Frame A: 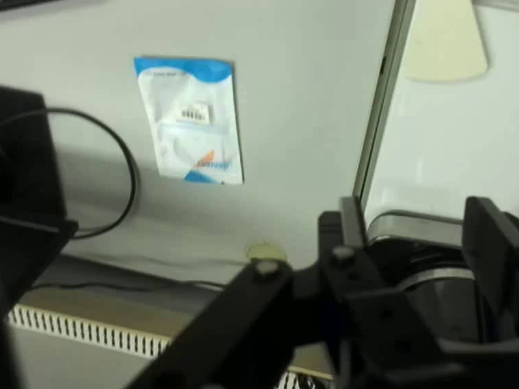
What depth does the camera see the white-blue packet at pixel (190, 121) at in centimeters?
The estimated depth of the white-blue packet at pixel (190, 121) from the camera is 78.7 centimeters.

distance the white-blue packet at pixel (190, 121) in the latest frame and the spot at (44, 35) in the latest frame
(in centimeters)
The spot at (44, 35) in the latest frame lies at a distance from the white-blue packet at pixel (190, 121) in the latest frame of about 23.7 centimeters.

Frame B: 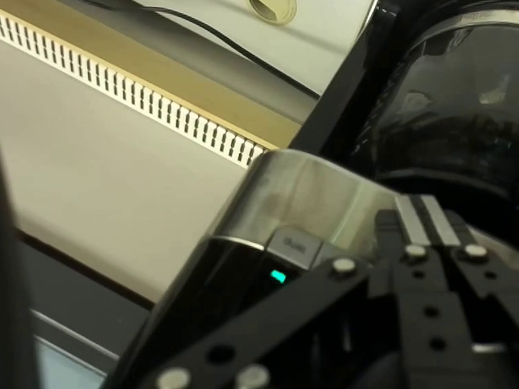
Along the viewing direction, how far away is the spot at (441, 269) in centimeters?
The depth of the spot at (441, 269) is 11.9 centimeters.

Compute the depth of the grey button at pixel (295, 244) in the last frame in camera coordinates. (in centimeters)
From where the picture was taken, the grey button at pixel (295, 244) in the last frame is about 16.8 centimeters away.

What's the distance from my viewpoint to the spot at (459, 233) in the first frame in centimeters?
The estimated depth of the spot at (459, 233) in the first frame from the camera is 54.6 centimeters.

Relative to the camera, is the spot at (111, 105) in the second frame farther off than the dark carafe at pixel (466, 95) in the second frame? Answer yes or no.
yes

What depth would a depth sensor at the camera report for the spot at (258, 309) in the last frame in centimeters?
The depth at the spot at (258, 309) in the last frame is 10.8 centimeters.

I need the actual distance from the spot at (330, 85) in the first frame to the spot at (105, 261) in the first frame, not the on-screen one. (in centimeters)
As the crow flies, the spot at (330, 85) in the first frame to the spot at (105, 261) in the first frame is 61.4 centimeters.

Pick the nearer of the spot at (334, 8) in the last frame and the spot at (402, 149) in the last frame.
Looking at the spot at (334, 8) in the last frame and the spot at (402, 149) in the last frame, the camera sits closer to the spot at (402, 149) in the last frame.

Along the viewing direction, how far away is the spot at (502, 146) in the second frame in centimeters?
The photo places the spot at (502, 146) in the second frame at a depth of 23.8 centimeters.

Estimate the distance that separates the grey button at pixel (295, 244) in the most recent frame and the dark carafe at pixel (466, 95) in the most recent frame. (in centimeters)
The vector from the grey button at pixel (295, 244) in the most recent frame to the dark carafe at pixel (466, 95) in the most recent frame has a length of 15.7 centimeters.

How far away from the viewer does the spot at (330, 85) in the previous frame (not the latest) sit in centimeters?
The estimated depth of the spot at (330, 85) in the previous frame (not the latest) from the camera is 68.1 centimeters.

